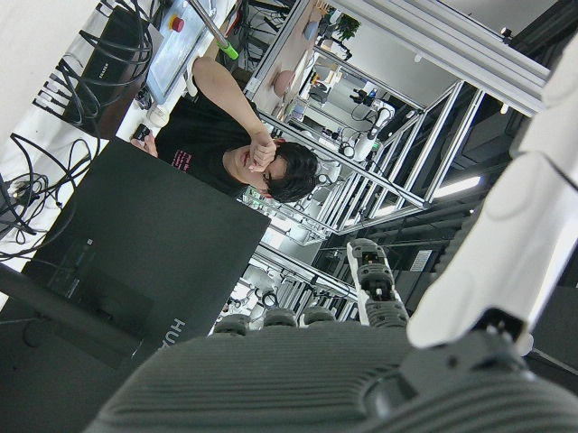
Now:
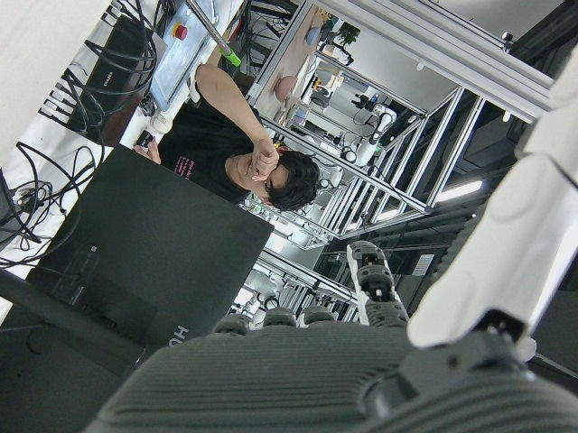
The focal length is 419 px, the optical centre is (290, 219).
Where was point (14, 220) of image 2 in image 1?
[10, 213]
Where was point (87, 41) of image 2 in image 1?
[81, 32]
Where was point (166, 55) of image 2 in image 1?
[162, 47]
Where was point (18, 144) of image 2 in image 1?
[12, 136]
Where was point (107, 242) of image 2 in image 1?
[103, 235]
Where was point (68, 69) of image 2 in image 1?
[62, 60]
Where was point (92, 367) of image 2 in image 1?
[88, 360]
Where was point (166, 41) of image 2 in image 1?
[162, 33]
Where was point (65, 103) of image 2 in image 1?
[60, 94]
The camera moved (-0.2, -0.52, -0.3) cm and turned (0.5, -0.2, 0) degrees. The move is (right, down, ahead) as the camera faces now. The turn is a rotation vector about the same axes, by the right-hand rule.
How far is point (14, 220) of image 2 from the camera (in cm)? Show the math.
Match in image 1: (10, 213)
Lens distortion: small
Without the rotation = (10, 213) rotated by (-0.5, 0.2, 0) degrees = (12, 217)
Parallax in y = 217 - 220 = -3 px, too small to triangulate
Estimated depth: about 68.9 cm
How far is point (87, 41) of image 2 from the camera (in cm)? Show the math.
Match in image 1: (81, 32)
Lens distortion: small
Without the rotation = (81, 32) rotated by (-0.5, 0.2, 0) degrees = (84, 37)
Parallax in y = 37 - 41 = -4 px, too small to triangulate
Estimated depth: about 57.3 cm
